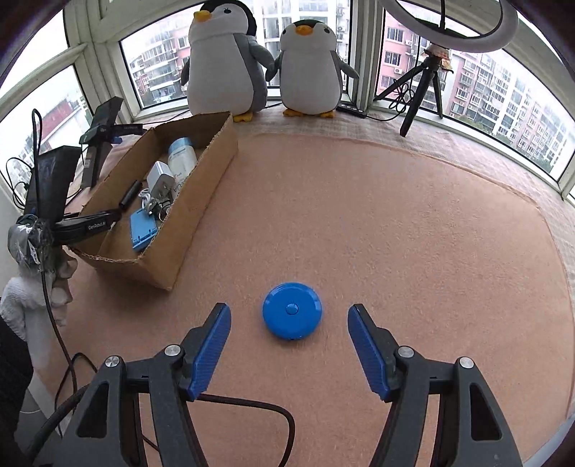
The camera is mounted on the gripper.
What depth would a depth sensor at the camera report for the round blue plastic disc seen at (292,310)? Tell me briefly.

Maybe 17.9 centimeters.

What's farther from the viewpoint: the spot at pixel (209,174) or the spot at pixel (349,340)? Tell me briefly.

I think the spot at pixel (209,174).

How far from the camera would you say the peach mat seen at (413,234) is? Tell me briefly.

Its depth is about 23.0 centimeters.

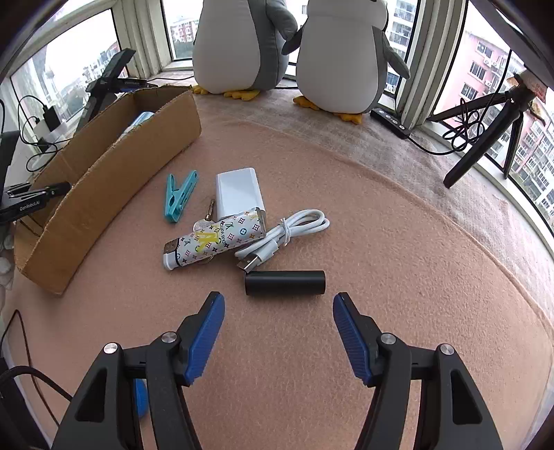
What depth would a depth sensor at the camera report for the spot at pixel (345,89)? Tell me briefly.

Maybe 21.1 centimeters.

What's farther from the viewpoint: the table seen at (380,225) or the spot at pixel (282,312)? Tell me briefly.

I think the table seen at (380,225).

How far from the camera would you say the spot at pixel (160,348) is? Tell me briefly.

Its depth is about 6.5 centimeters.

